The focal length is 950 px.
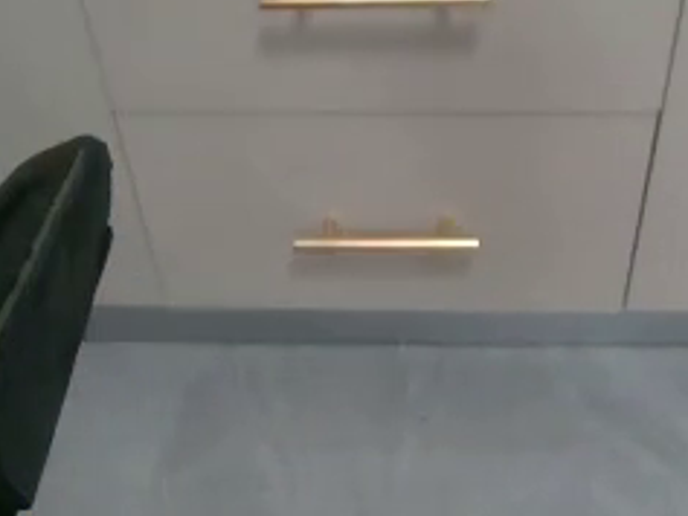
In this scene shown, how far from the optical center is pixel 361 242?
76.8 centimetres

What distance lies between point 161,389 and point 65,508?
14.1 centimetres

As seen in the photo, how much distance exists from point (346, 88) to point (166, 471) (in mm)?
404

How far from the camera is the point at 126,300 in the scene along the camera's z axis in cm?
88.6

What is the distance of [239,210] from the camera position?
78.5 centimetres

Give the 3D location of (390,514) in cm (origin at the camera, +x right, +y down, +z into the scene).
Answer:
(4.1, 22.0, 82.3)

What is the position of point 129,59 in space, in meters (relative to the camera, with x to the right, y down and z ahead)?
(-0.155, -0.145, 0.678)

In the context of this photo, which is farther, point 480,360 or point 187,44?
point 480,360

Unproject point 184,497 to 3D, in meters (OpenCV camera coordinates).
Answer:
(-0.140, 0.210, 0.853)

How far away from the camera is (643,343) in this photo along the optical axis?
90.6 cm

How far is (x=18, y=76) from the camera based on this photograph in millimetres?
699

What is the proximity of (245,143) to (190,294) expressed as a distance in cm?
20.0

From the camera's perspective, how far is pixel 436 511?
82.1cm

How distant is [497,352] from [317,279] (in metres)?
0.204

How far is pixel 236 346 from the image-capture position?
3.181 ft

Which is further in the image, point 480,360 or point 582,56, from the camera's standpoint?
point 480,360

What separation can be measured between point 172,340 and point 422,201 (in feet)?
1.154

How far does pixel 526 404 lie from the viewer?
0.877 m

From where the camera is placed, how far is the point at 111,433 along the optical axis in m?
0.907

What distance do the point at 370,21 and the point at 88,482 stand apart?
0.499m

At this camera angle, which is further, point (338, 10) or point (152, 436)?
point (152, 436)
